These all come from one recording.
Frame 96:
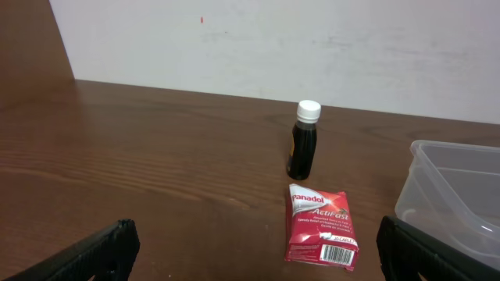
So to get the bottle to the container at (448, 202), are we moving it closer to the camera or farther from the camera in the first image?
closer
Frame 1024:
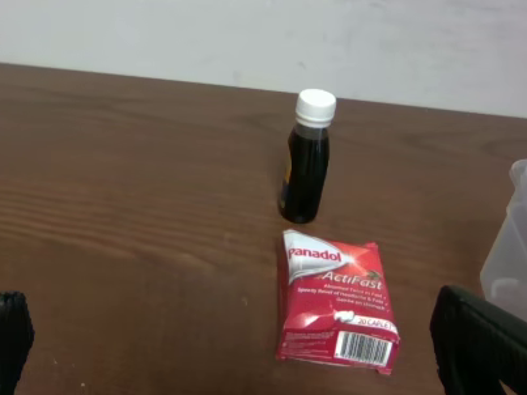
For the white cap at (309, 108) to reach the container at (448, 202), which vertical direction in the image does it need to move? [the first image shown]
down
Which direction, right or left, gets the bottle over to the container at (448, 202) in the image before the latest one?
right
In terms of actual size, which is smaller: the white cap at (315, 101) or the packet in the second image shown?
the white cap
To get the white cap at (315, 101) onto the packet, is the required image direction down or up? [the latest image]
down
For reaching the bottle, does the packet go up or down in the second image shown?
up
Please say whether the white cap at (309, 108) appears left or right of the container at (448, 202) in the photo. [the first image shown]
left
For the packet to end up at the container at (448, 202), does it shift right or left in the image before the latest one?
right
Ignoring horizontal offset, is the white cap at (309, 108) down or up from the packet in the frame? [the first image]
up
